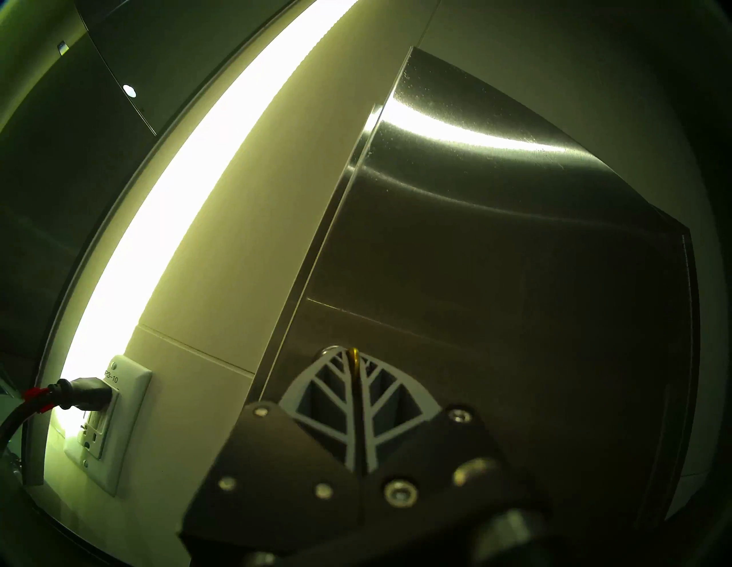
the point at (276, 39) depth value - 31 centimeters
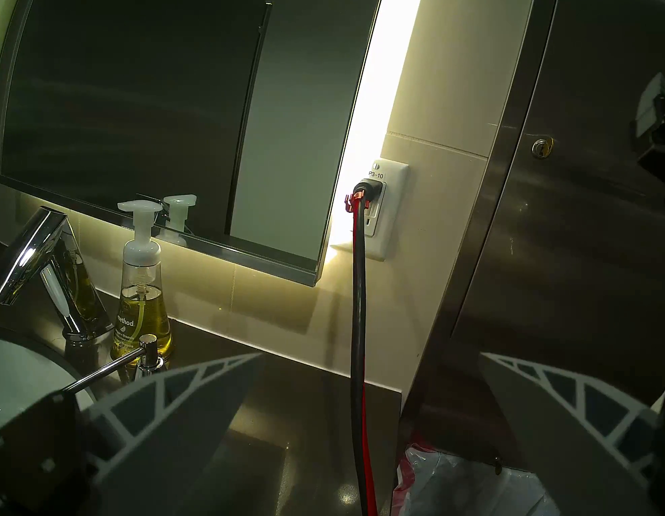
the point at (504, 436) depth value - 48 centimeters
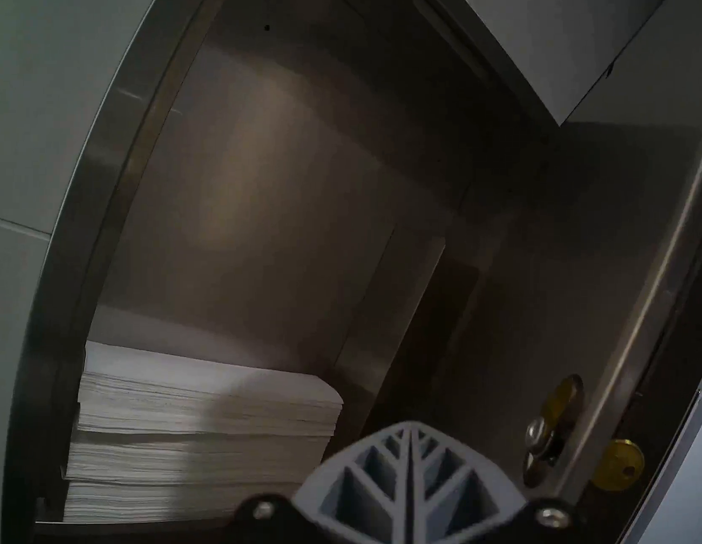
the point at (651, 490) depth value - 35 centimeters
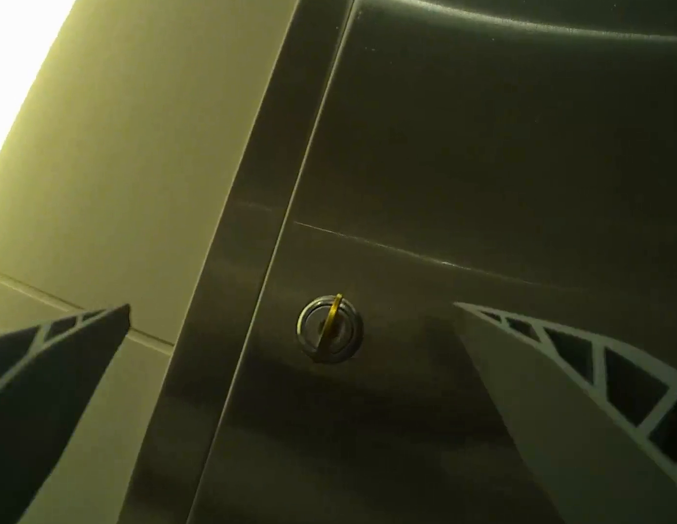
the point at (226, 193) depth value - 18 centimeters
